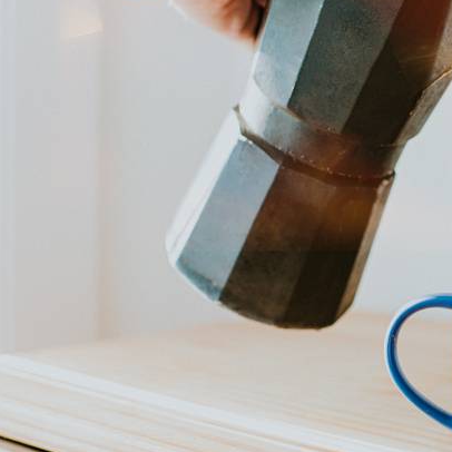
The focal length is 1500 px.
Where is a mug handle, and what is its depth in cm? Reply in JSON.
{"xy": [395, 364], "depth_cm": 61.0}
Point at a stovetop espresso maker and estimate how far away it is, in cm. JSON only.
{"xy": [331, 105], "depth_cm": 63.0}
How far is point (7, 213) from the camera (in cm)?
96.2
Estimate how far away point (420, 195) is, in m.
0.956
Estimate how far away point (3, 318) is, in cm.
96.2
